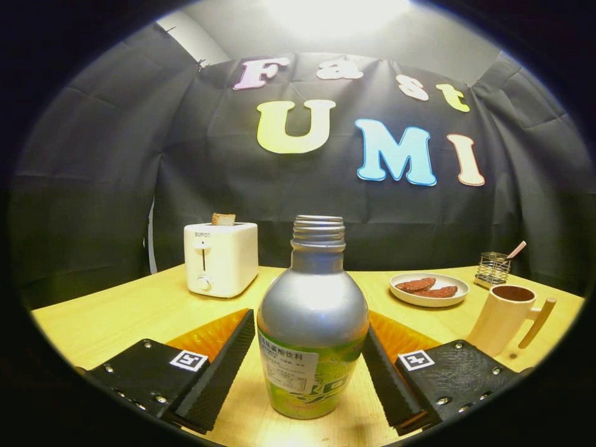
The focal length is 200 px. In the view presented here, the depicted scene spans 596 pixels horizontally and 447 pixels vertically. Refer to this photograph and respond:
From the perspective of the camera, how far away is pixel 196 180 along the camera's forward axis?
2.412ft

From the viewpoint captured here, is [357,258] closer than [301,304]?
No

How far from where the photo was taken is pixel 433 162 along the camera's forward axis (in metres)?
0.664

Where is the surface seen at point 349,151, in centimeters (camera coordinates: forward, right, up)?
(68.8, 18.5, 30.6)

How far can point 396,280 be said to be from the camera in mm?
437

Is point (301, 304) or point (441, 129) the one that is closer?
point (301, 304)

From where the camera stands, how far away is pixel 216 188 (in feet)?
2.381

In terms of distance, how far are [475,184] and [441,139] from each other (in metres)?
0.281

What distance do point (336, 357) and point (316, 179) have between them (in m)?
0.662

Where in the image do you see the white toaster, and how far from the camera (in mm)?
(220, 259), 360 mm

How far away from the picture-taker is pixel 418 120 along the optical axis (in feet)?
2.223

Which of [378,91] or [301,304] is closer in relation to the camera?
[301,304]

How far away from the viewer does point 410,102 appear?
0.685 metres

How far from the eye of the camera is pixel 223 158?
725 mm

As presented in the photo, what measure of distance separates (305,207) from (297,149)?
247 mm

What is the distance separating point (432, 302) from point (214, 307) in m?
0.402

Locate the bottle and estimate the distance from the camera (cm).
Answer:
(312, 323), 8.4 cm

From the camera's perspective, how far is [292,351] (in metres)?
0.082

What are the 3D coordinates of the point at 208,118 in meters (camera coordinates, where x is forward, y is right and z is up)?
(0.744, -0.411, 0.551)

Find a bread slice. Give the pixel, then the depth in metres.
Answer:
[223,218], 0.472 metres
